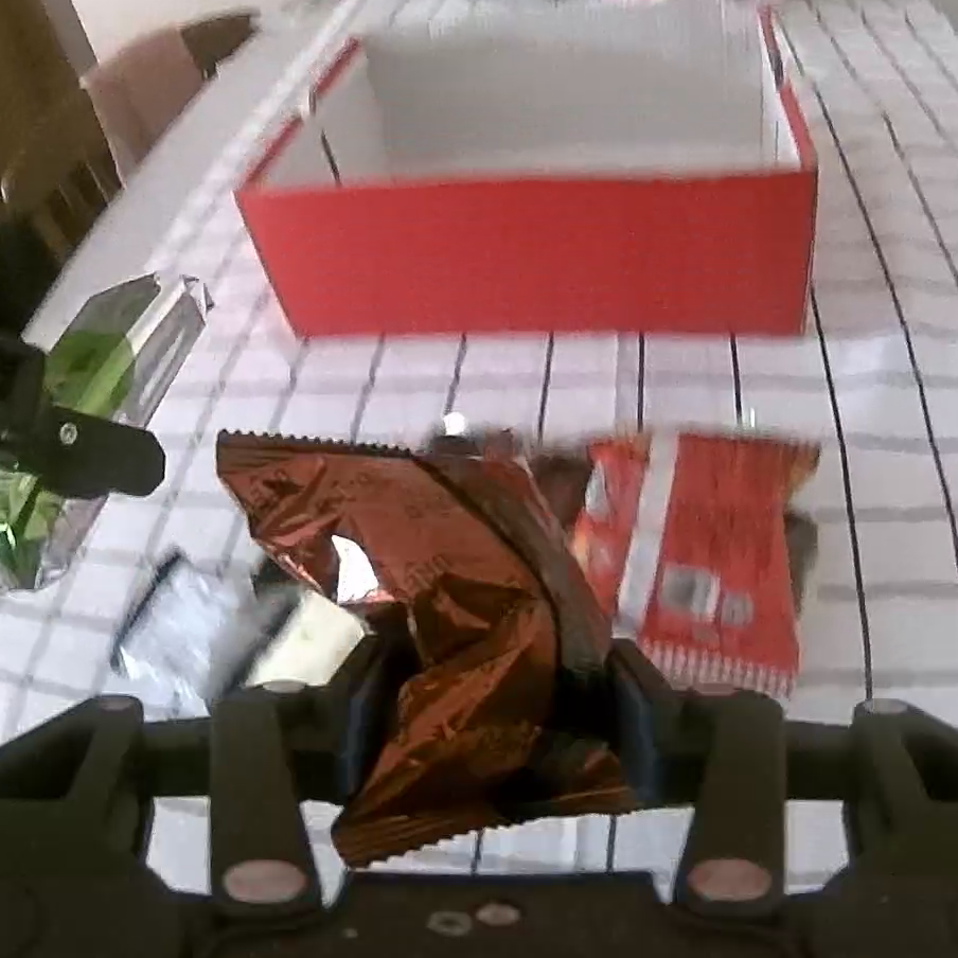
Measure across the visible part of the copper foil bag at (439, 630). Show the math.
Physical span ≈ 6.3 cm
Edge pixels: (381, 448), (501, 824)
Span in the image = sqrt((501 - 381)^2 + (824 - 448)^2) = 395 px
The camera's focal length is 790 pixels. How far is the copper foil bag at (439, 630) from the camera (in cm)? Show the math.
Distance from the camera = focal length * physical span / span in the image = 790 * 6.3 / 395 = 12.6 cm
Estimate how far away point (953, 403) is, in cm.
33.5
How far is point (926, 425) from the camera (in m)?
0.331
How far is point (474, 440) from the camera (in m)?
0.355
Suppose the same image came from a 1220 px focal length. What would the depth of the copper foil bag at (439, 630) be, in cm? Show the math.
Distance from the camera = focal length * physical span / span in the image = 1220 * 6.3 / 395 = 19.5 cm
